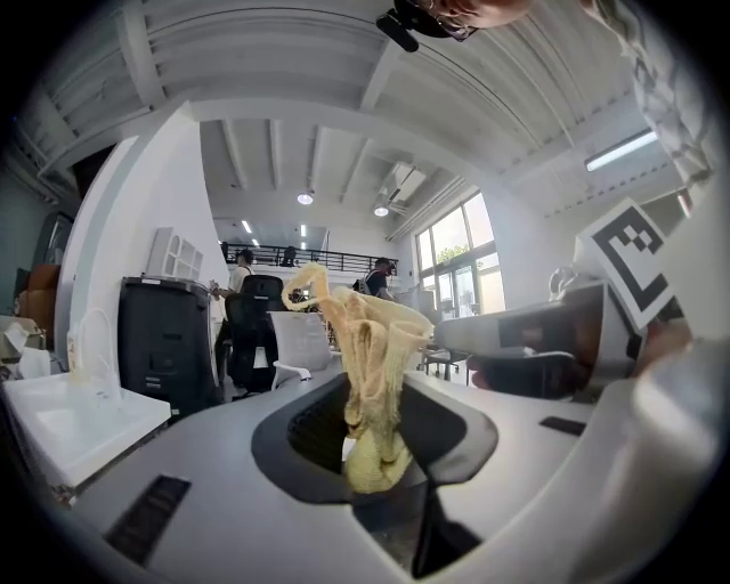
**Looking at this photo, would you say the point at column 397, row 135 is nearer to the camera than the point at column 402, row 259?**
yep

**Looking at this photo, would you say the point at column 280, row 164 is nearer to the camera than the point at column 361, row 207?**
yep

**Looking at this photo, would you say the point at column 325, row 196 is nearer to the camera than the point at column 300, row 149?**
nope

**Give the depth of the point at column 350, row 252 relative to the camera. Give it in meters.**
6.54

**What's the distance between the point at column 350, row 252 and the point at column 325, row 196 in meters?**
2.37

